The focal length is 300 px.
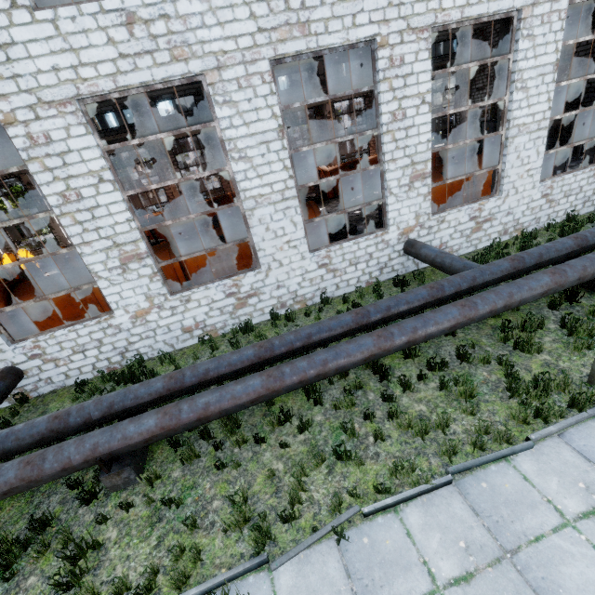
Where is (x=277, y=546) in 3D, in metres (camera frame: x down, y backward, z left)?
(3.71, -4.44, 0.30)

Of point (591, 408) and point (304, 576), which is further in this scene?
point (591, 408)

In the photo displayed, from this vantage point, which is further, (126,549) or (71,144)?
(71,144)

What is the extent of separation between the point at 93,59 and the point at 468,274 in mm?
9883

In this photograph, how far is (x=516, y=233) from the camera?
1159 centimetres

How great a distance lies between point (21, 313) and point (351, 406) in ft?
39.5

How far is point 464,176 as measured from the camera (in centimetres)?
1012

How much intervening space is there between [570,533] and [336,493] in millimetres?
3102

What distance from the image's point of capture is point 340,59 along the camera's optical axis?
23.4 metres

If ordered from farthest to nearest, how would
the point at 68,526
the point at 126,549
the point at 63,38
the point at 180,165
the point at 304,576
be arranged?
1. the point at 180,165
2. the point at 63,38
3. the point at 68,526
4. the point at 126,549
5. the point at 304,576

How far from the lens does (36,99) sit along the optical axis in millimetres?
6438

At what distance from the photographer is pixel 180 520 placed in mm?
5059

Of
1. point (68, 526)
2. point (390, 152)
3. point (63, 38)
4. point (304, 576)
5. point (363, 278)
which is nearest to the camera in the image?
point (304, 576)

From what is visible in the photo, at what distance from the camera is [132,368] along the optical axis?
908 centimetres

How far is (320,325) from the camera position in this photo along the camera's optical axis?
6.93 metres

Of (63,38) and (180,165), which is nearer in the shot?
(63,38)

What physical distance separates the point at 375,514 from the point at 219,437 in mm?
3400

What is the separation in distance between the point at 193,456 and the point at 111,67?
851cm

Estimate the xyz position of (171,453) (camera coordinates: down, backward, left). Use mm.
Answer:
(3288, -6281, 2660)

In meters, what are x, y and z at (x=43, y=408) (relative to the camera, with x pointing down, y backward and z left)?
(3.19, -8.54, 7.30)

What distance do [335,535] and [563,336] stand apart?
656 centimetres

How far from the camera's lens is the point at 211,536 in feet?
15.5

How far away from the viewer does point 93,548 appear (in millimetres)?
4887
